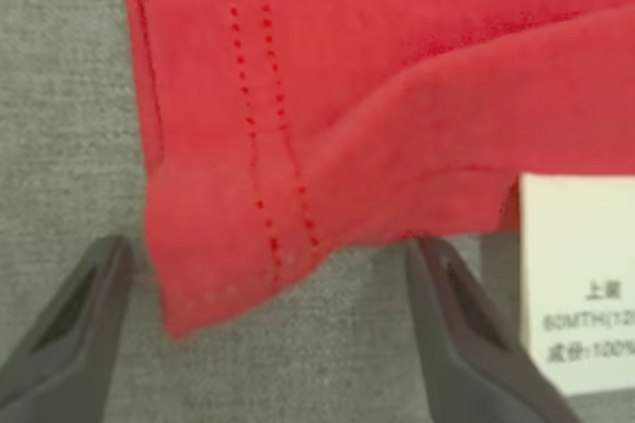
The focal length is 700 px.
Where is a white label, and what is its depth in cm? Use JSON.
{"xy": [601, 220], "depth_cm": 9.7}
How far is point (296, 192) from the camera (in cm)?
9.8
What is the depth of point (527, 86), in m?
0.10
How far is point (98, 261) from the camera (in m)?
0.09
